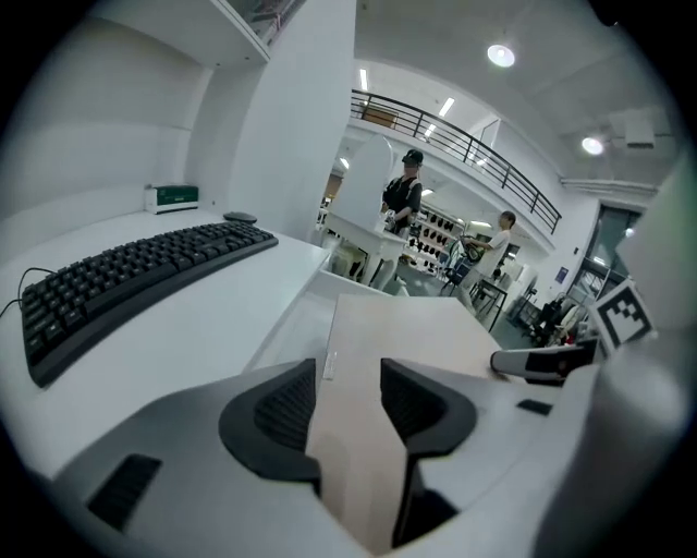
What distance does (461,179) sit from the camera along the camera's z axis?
3.043 m

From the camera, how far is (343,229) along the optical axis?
1.722m

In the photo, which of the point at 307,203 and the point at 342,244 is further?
the point at 342,244

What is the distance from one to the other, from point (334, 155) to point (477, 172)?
349.4cm

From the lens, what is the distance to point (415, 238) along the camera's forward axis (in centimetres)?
434.5

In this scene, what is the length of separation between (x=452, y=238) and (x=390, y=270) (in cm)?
356.0

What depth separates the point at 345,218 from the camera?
1.640 meters

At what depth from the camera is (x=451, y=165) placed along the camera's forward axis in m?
2.937

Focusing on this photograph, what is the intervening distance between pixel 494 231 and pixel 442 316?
19.087 ft

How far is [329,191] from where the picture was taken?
416.0 cm

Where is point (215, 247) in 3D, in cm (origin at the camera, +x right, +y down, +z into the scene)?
(-20.6, -4.9, 21.4)

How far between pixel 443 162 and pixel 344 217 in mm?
3313

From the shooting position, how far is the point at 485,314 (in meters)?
3.166

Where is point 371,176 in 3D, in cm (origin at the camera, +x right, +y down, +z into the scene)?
(22.8, -94.6, 134.9)

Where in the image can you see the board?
(436, 326)

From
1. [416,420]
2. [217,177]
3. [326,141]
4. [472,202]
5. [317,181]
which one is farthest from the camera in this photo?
[472,202]

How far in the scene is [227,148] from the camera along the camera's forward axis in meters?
0.347

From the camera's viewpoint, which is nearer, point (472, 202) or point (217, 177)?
point (217, 177)
